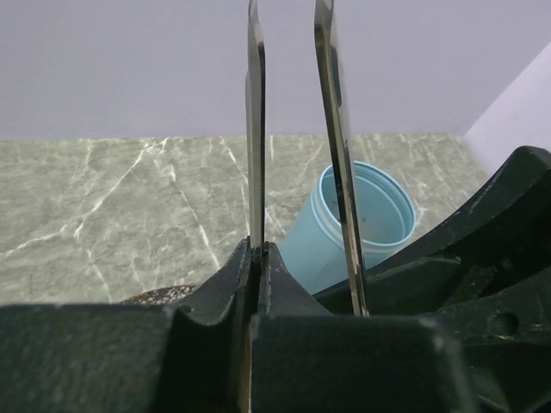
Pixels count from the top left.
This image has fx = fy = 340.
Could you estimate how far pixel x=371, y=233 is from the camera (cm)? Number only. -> 39.7
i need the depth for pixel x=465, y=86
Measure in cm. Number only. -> 67.7
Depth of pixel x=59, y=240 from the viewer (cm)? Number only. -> 37.1
